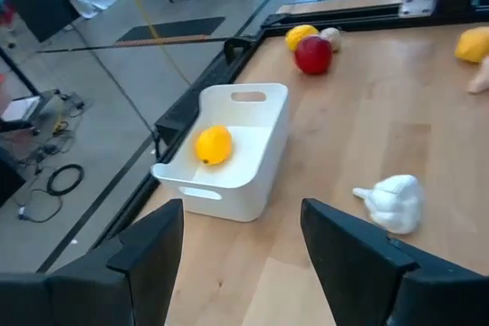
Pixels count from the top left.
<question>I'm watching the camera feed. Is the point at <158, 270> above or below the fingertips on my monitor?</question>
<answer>below</answer>
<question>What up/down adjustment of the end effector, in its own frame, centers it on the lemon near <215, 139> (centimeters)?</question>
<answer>down by 5.6 cm</answer>
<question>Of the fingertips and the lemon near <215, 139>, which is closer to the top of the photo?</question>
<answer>the lemon near <215, 139></answer>
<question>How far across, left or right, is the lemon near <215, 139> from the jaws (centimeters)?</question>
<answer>left by 1.3 cm</answer>
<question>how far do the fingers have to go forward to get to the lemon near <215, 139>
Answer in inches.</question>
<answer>about 12.7 in</answer>
